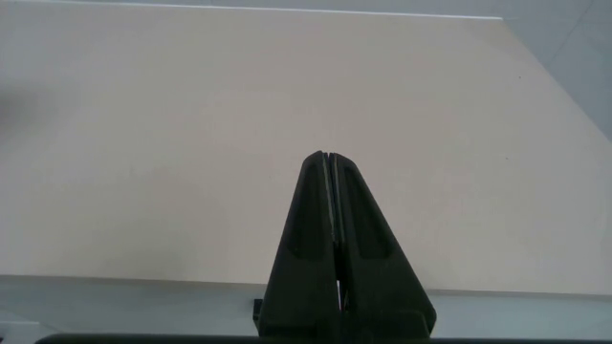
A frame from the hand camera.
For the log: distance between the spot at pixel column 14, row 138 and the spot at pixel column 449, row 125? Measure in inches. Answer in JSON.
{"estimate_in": 24.1}
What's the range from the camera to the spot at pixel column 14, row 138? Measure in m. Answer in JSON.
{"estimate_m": 0.415}
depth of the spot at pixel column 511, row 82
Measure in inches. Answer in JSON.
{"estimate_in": 21.6}
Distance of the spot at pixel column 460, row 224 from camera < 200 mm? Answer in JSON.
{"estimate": false}
